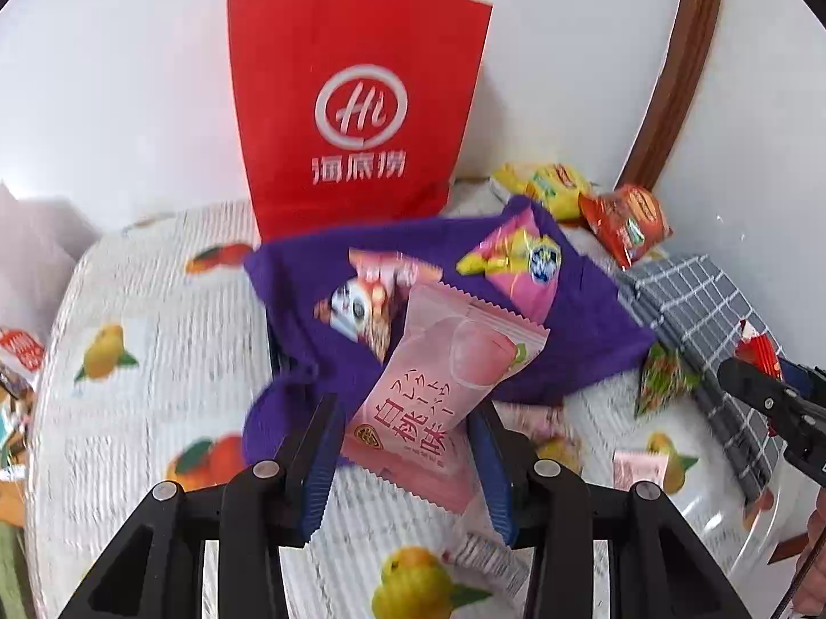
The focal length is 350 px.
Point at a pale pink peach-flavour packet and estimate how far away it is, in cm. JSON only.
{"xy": [445, 372], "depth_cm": 11.4}
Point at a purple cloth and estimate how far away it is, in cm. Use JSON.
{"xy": [582, 327], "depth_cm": 32.8}
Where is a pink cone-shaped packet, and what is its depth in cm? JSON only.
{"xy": [520, 270], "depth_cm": 32.0}
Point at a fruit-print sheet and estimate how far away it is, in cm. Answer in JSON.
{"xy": [126, 372], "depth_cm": 24.6}
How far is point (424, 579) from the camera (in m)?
0.180
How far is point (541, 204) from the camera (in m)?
0.397
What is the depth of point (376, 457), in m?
0.115
